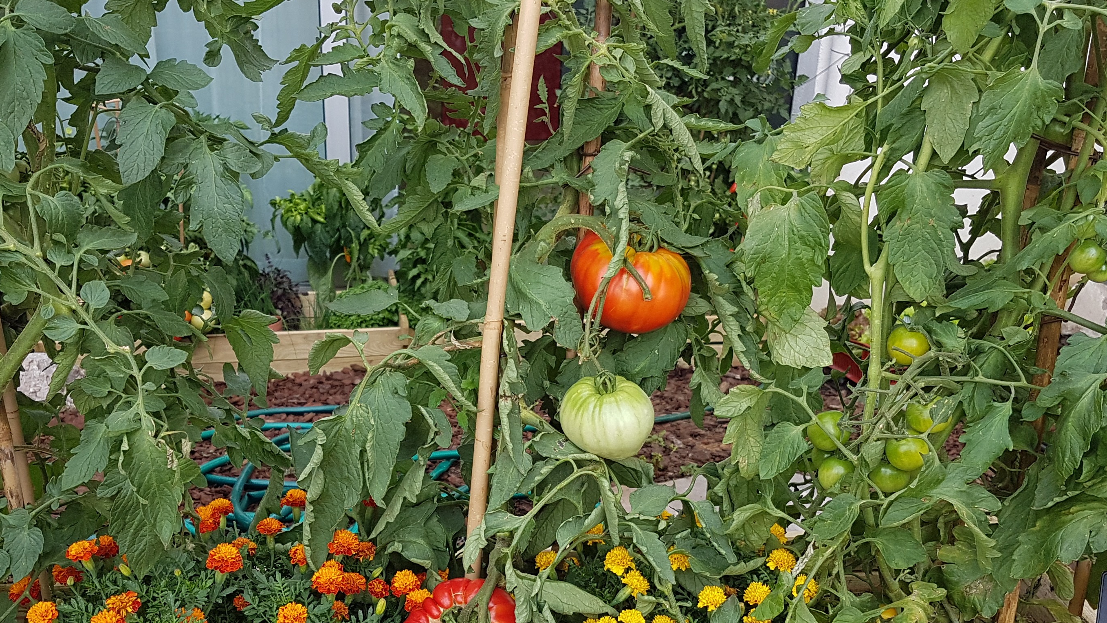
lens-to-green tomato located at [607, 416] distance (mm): 1085
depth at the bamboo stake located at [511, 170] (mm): 1049
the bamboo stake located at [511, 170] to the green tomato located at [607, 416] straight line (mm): 206
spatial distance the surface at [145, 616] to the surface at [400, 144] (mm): 472
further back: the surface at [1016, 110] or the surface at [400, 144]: surface at [400, 144]
